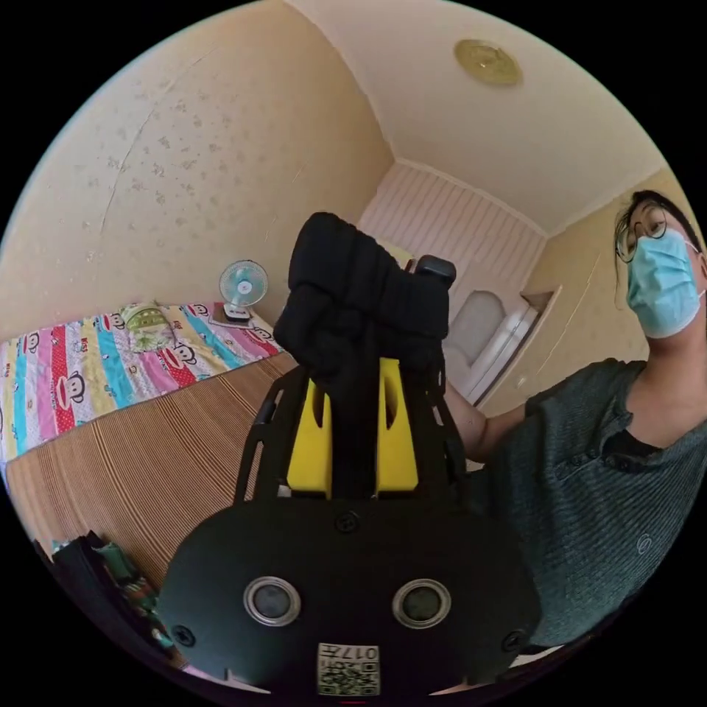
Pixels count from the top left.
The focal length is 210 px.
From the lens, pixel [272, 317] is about 7.6 feet away.
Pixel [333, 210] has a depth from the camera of 6.8 feet.
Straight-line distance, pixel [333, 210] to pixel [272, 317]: 4.9 feet.
